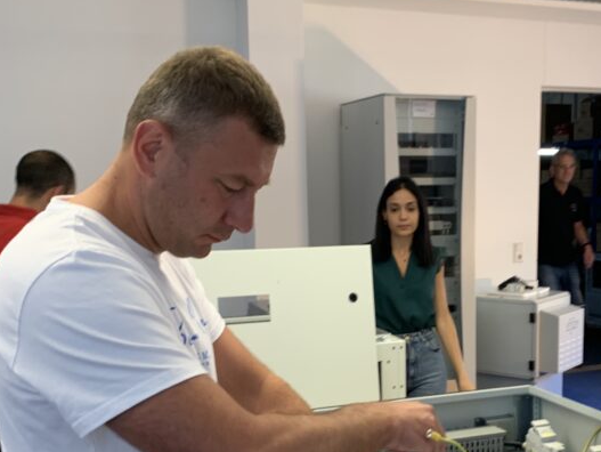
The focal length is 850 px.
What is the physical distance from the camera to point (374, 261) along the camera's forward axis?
11.5 ft

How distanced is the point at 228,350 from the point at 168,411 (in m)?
0.47

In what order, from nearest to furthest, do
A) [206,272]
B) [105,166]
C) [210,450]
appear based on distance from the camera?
[210,450] < [206,272] < [105,166]

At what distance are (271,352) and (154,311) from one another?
1.76 m

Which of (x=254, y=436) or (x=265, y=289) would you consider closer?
(x=254, y=436)

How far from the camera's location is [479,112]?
556 cm

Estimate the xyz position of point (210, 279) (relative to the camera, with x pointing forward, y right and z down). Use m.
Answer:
(2.53, -0.26, 0.16)

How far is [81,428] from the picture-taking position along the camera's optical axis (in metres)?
0.85

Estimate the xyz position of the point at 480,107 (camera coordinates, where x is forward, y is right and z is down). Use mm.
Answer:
(5570, 1190, -779)

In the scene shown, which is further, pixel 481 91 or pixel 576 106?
pixel 576 106

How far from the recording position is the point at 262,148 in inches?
38.4

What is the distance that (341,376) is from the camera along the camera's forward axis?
2700 millimetres

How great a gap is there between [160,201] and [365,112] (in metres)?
3.88

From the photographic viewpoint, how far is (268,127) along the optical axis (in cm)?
97

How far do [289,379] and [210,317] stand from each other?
55.2 inches

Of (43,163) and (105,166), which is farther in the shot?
(105,166)

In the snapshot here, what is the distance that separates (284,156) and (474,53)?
1.59m

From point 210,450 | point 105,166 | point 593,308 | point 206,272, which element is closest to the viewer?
point 210,450

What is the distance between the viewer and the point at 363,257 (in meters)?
2.76

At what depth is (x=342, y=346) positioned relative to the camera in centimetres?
271

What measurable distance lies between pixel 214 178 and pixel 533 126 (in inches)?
200

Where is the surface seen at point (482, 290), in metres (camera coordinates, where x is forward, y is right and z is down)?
(5.47, 1.20, 0.42)

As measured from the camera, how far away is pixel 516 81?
5.66 metres
